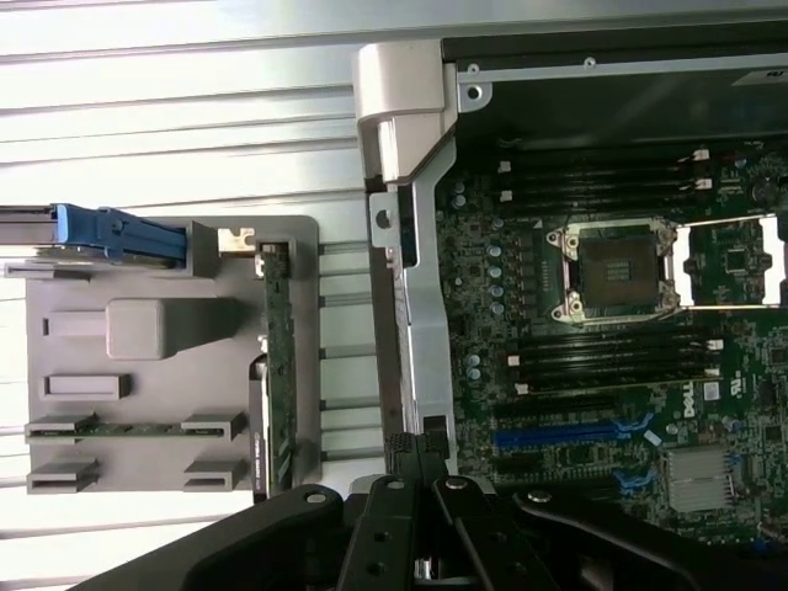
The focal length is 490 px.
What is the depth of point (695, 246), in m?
0.357
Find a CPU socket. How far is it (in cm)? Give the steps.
Position in the image: (617, 261)
Edge pixels: (563, 274), (673, 268)
Size in the image = √((673 − 563)² + (274 − 268)²) = 110 px
Real size ≈ 8.1 cm
Depth = focal length × real size ÷ size in the image = 490 × 8.1 ÷ 110 = 36.1 cm
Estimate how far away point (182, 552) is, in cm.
8.1
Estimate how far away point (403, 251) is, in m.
0.219
